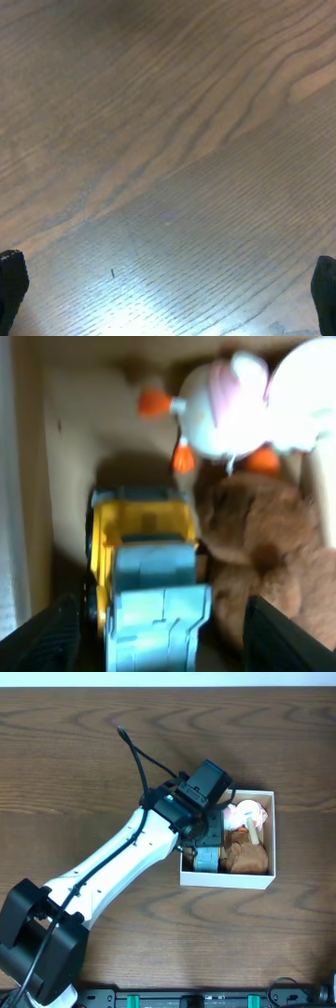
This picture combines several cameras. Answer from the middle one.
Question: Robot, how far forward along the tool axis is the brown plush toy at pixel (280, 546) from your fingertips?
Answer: 2.0 inches forward.

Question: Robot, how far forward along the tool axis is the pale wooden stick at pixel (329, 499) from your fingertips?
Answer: 2.5 inches forward.

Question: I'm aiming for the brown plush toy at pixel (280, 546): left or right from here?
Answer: The brown plush toy at pixel (280, 546)? right.

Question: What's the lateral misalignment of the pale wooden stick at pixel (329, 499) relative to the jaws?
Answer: Looks like 3.4 inches right.

